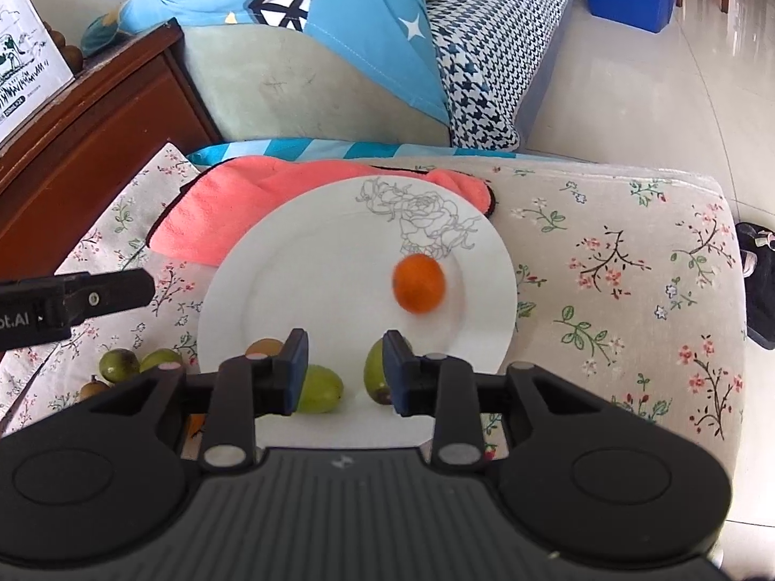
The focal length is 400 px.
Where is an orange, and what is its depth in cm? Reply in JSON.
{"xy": [419, 277], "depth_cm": 21.9}
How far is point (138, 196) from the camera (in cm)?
41.8
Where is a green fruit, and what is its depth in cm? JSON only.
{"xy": [321, 394], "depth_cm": 19.5}
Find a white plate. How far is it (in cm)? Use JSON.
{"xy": [315, 265], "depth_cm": 28.0}
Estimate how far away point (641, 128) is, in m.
0.728
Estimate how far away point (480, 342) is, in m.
0.202
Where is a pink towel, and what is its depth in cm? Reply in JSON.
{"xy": [220, 205], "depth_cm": 34.3}
